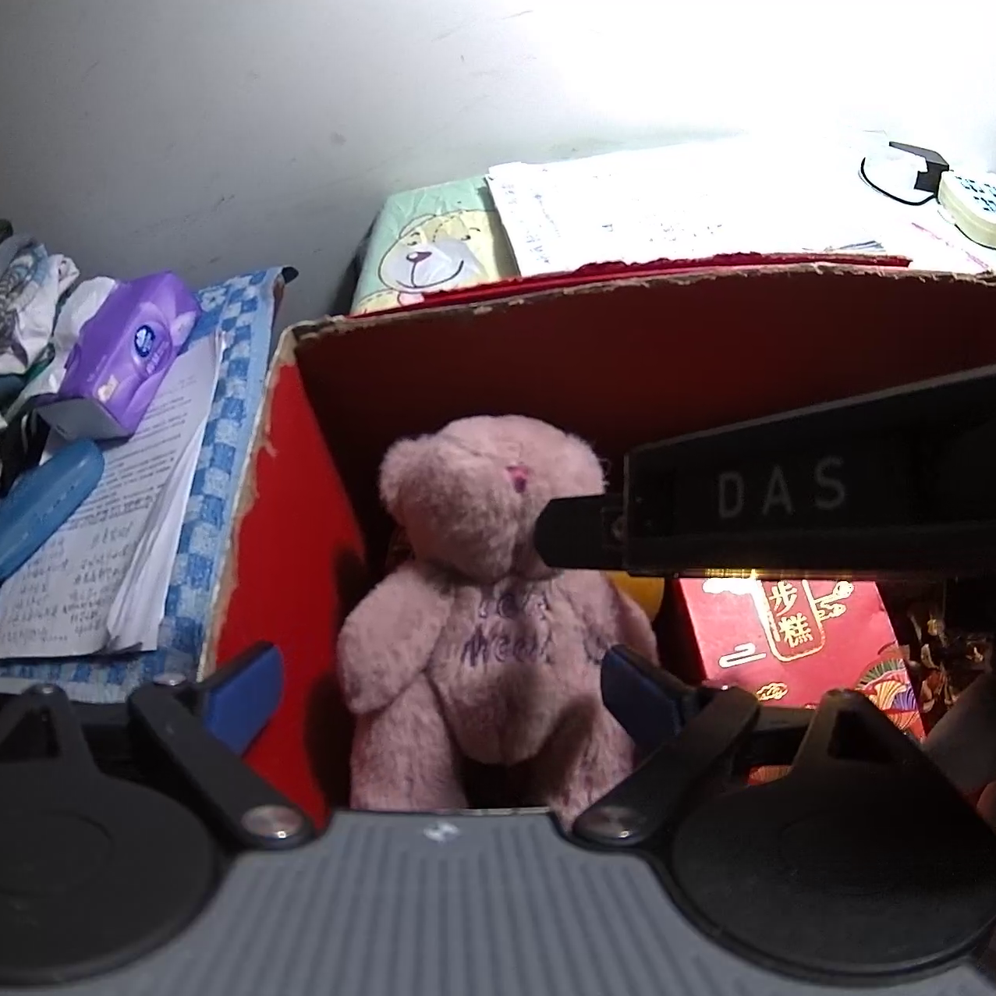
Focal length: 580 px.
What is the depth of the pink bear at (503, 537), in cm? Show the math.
Physical size ≈ 10.4 cm
Edge pixels: (489, 765), (512, 415)
Size in pixels = √((512 - 489)² + (765 - 415)²) = 351 px
Depth = focal length · physical size / size in pixels = 580 · 10.4 / 351 = 17.2 cm
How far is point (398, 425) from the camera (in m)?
0.215
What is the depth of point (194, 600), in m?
0.322
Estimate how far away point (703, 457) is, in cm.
7.3
